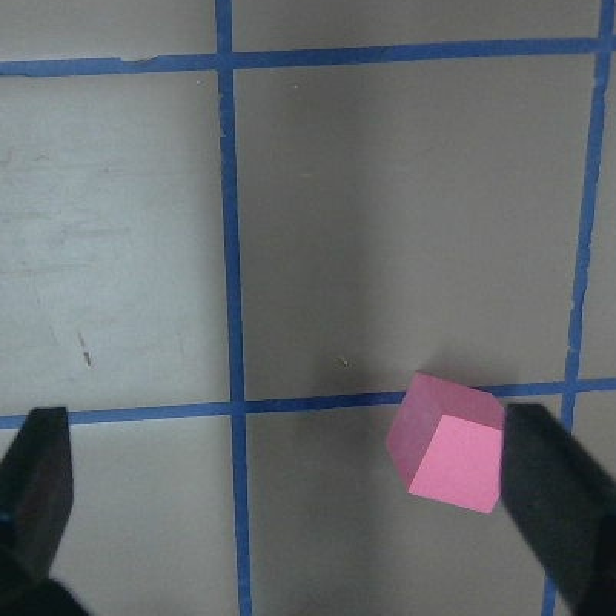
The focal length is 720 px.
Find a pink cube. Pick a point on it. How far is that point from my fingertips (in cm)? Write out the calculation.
Where the fingertips would meet: pixel (285, 419), depth ≈ 15.9 cm
Pink cube: pixel (447, 427), depth ≈ 45.3 cm
Forward = object depth - fingertip depth = 45.3 - 15.9 = 29.4 cm
Right of the fingertips ≈ 12.3 cm
Down from the fingertips ≈ 7.7 cm
Distance = √(forward² + right² + down²) = √(29.4² + 12.3² + 7.7²) = 32.8 cm
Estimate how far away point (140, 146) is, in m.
0.454
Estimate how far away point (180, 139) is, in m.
0.454
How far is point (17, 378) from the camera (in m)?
0.493
